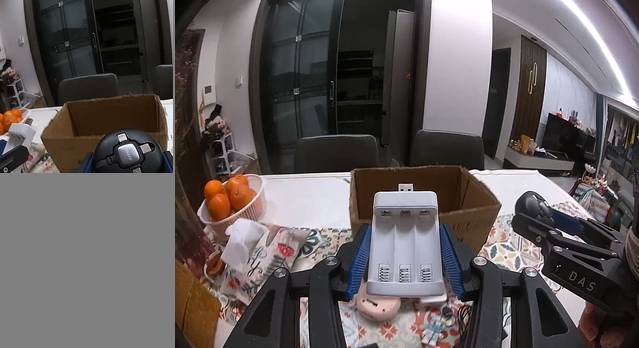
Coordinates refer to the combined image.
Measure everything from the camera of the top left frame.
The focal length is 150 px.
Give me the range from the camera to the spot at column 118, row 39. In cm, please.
About 324.4 centimetres.
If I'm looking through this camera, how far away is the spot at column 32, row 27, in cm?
About 166.1 centimetres.
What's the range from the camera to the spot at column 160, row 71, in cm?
About 72.2 centimetres.
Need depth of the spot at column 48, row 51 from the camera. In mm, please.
About 1772 millimetres.
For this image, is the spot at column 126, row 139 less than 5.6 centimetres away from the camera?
No.
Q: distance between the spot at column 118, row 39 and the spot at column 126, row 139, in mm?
About 3409 millimetres.
